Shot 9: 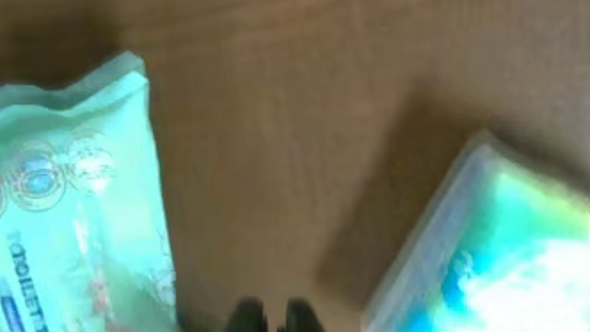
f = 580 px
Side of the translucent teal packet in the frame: right.
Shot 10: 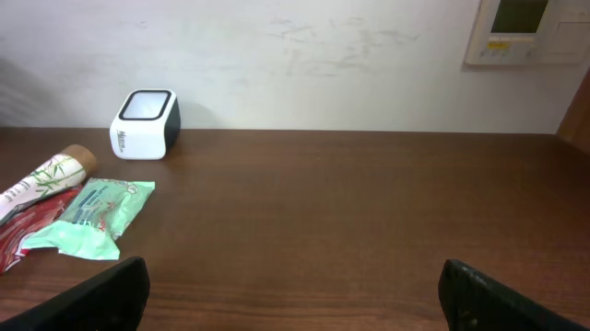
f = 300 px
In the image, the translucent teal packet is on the left.
